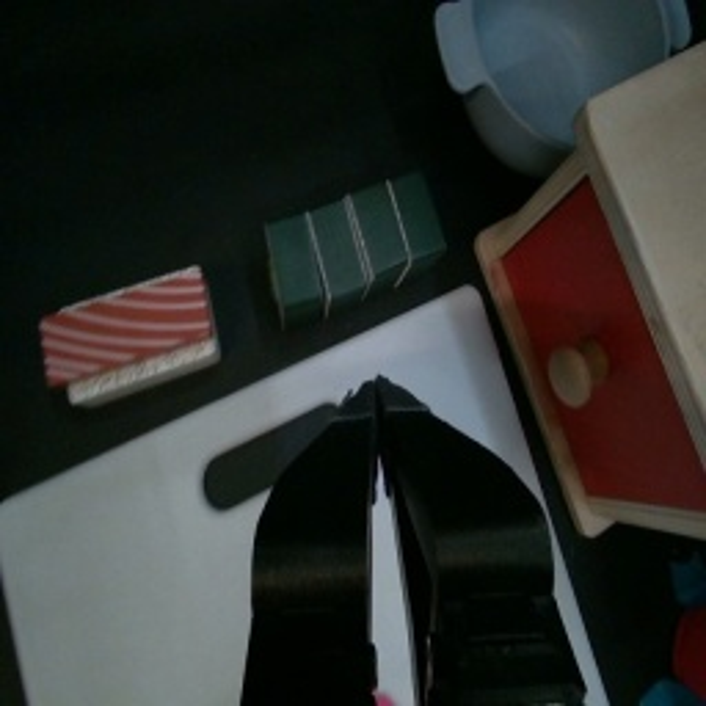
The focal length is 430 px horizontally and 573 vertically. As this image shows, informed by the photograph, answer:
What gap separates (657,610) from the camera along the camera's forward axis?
0.251 meters

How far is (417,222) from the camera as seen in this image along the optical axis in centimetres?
22.7

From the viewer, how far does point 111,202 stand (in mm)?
229

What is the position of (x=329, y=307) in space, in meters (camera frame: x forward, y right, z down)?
(0.226, -0.012, -0.018)

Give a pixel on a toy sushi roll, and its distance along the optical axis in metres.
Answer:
[354, 244], 0.221 metres

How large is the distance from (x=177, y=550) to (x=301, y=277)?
0.118 meters

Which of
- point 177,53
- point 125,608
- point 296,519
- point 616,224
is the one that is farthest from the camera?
point 177,53

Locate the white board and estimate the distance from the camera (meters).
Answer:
(139, 566), 0.207 meters

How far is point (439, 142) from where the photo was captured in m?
0.268

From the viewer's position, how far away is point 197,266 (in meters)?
0.233

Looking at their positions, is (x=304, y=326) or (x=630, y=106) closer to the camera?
(x=630, y=106)

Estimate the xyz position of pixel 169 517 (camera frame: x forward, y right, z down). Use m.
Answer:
(0.212, -0.091, 0.061)

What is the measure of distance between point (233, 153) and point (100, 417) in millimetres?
128

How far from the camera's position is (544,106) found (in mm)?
282

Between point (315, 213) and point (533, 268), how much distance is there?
11.6 centimetres

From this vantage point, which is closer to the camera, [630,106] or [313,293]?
[630,106]

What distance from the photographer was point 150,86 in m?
0.243

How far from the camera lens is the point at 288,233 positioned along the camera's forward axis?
0.217m

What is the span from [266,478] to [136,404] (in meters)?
0.071
